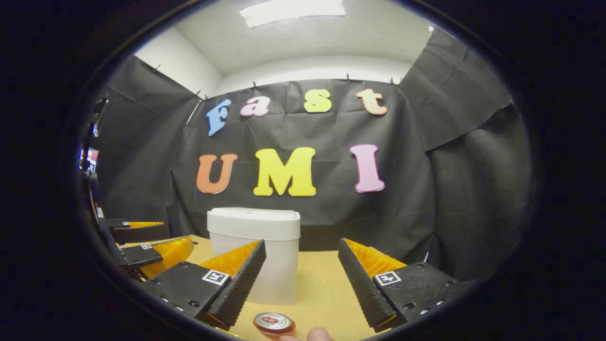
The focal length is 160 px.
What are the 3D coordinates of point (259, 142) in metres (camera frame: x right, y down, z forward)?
(-0.289, -0.241, 0.900)

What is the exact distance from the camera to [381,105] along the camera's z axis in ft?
2.778

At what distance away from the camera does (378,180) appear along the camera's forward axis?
0.741m

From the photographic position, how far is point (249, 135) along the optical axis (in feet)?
3.037

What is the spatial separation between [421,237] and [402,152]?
609 mm

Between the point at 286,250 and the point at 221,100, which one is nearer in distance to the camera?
the point at 286,250

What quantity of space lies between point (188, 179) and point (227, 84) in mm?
1530

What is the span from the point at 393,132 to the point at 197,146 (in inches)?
54.98

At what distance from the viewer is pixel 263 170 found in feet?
2.780

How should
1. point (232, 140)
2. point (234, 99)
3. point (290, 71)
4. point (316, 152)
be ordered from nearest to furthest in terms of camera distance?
point (316, 152) < point (232, 140) < point (234, 99) < point (290, 71)

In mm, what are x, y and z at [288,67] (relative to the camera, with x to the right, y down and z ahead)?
(-200, -1516, 1376)

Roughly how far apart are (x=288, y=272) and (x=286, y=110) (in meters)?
1.037

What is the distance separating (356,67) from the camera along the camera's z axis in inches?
47.25

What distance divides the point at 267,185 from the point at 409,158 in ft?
2.820

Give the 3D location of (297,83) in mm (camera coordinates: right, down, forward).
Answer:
(-61, -870, 1023)

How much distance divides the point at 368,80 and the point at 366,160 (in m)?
0.829

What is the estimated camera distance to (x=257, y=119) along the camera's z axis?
3.128ft

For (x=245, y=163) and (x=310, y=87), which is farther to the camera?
(x=310, y=87)

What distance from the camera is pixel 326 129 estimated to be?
890 mm

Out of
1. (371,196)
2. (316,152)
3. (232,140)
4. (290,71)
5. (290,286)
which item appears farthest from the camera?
(290,71)

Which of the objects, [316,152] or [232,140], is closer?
[316,152]

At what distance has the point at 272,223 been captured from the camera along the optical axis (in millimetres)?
269

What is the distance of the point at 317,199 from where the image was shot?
77.7 centimetres
